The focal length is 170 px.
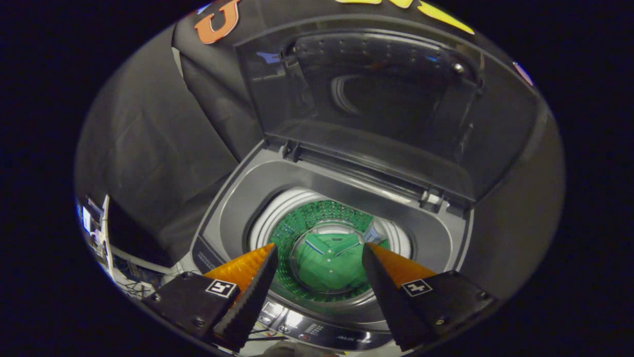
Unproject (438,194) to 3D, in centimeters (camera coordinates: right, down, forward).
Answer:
(16.6, 2.4, 18.1)

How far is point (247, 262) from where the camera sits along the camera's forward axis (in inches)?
4.14

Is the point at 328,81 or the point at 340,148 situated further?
the point at 340,148

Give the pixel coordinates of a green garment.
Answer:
(330, 264)

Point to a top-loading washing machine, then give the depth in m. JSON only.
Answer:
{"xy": [235, 201], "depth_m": 0.256}

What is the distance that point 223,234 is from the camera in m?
0.21

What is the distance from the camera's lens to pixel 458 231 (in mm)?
144

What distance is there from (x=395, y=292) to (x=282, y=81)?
0.861 feet

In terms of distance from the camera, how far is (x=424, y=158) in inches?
7.35

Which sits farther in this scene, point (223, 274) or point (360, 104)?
point (360, 104)

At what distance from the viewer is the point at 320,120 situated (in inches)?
8.48

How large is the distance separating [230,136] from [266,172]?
0.73m

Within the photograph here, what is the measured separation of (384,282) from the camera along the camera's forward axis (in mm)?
82

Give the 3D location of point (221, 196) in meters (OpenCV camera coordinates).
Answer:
(-0.160, 0.033, 0.243)

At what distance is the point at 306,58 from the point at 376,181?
199 mm

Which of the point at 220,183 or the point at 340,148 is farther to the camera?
the point at 220,183

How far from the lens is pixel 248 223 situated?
0.27 meters

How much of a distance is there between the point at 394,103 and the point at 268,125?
20.1cm

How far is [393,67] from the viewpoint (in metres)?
0.11
